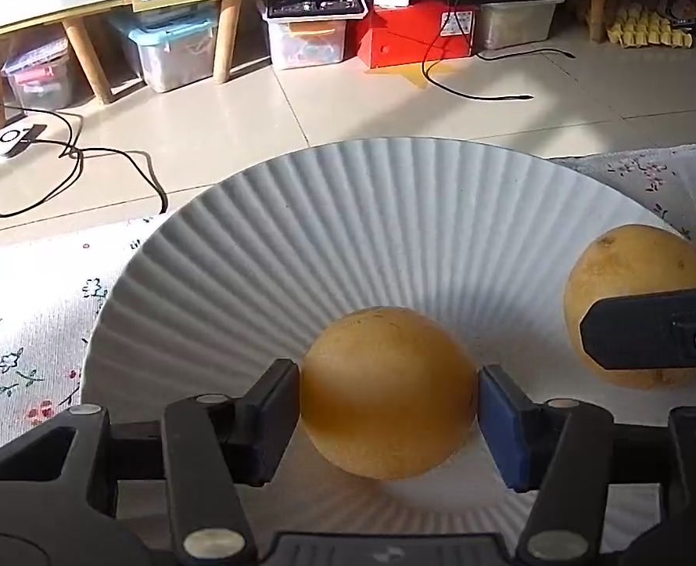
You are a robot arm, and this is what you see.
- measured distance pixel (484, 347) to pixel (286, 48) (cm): 94.3
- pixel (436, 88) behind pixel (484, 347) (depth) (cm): 81.1
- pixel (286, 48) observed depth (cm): 101.1
